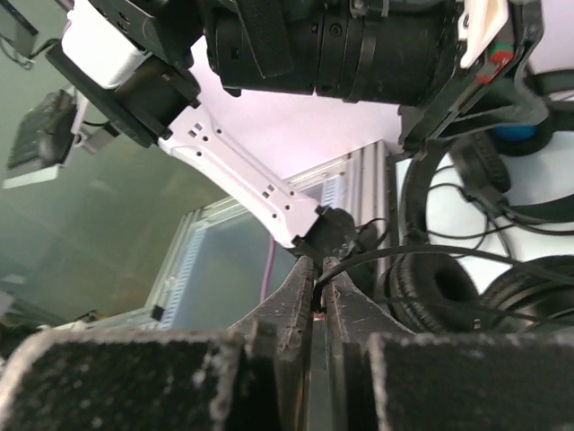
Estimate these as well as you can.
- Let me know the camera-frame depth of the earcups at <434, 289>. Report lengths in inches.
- 9.2 in
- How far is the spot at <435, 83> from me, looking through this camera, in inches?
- 7.1 in
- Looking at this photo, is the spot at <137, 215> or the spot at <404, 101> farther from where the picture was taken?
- The spot at <137, 215>
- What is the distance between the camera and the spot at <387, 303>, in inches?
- 9.4 in
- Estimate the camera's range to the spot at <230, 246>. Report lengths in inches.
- 33.4 in
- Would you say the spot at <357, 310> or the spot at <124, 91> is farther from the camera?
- The spot at <124, 91>
